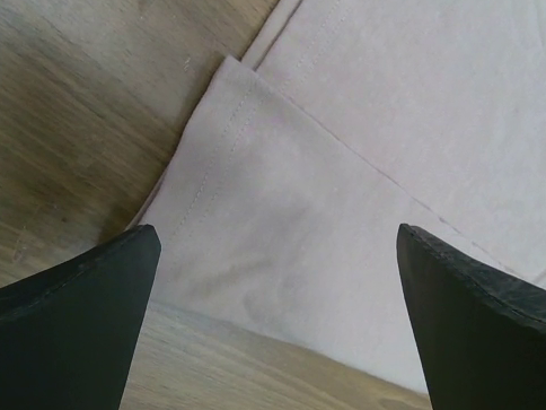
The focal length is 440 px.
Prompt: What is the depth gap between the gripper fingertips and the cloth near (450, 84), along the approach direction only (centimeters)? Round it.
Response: 11 cm forward.

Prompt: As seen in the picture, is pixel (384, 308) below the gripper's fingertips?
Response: Yes.

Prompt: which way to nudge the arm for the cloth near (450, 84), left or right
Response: That's right.

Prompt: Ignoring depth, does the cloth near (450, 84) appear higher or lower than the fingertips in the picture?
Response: The cloth near (450, 84) is higher in the picture.

